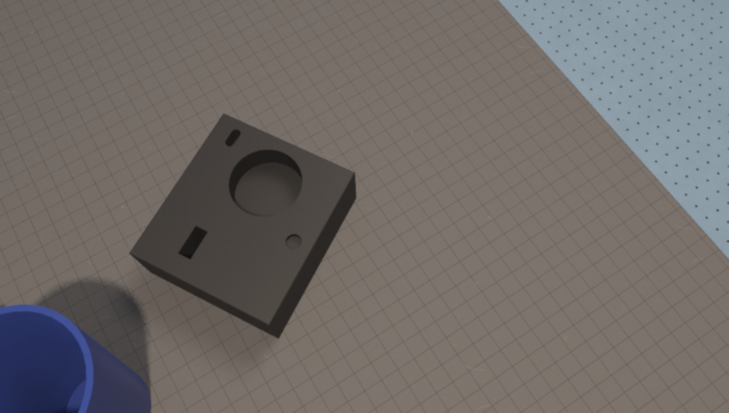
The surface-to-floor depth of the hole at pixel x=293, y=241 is 4 mm.
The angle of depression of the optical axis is 68 degrees.
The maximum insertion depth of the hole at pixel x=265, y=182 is 18 mm.
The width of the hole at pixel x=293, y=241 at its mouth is 9 mm.
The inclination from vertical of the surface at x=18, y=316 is 6 degrees.
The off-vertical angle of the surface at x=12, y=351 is 6 degrees.
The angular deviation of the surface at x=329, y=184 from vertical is 90 degrees.
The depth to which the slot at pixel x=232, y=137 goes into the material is 11 mm.
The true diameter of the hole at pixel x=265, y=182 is 45 mm.
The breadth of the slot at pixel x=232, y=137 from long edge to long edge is 6 mm.
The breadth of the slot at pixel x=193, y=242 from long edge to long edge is 9 mm.
